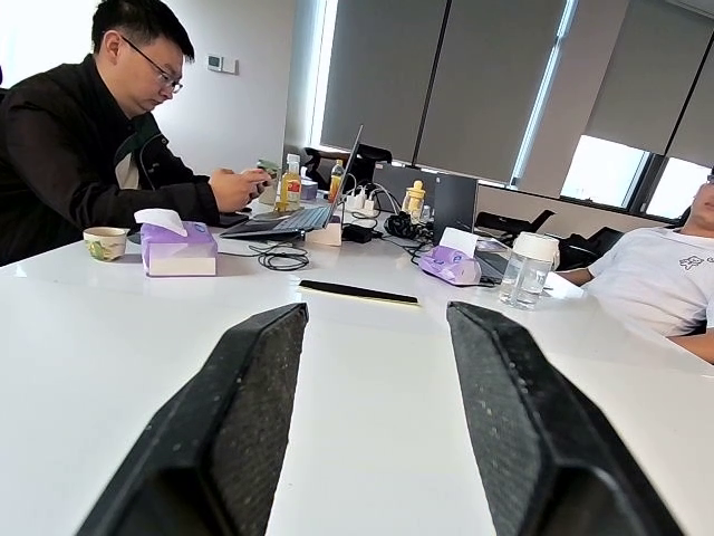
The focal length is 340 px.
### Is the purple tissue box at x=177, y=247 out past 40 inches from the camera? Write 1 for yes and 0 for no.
0

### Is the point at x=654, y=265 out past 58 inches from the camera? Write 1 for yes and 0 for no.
0

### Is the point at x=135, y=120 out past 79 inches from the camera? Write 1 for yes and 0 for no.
0

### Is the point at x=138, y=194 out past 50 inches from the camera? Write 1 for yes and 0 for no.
0

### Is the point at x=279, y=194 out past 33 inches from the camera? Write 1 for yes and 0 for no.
1

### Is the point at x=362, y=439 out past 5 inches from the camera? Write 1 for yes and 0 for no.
1

